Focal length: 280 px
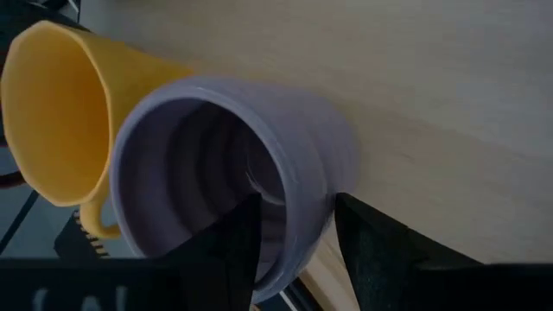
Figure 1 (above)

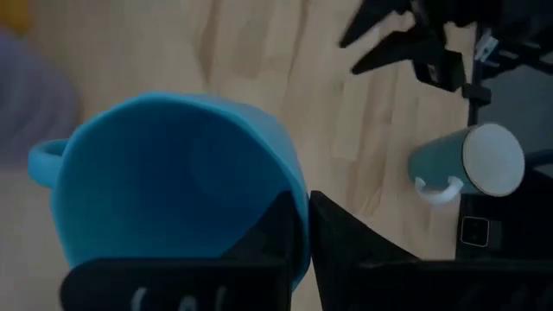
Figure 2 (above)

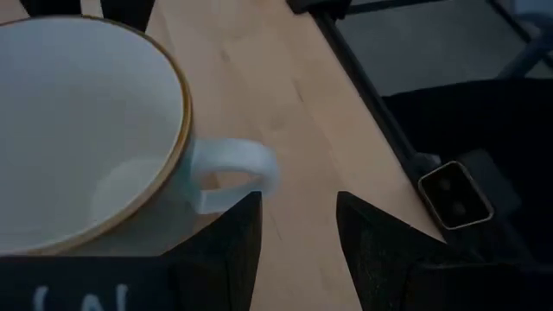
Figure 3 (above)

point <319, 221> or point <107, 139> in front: Point <107, 139>
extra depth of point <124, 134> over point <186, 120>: 5.1 centimetres
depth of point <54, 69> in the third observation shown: 11.8 centimetres
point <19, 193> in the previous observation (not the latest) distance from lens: 32.9 centimetres
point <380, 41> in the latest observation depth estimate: 152.2 centimetres
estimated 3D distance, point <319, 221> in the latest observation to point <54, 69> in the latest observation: 17.7 centimetres
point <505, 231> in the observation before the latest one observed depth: 48.3 centimetres
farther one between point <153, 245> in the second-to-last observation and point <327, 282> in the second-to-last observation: Point <153, 245> in the second-to-last observation
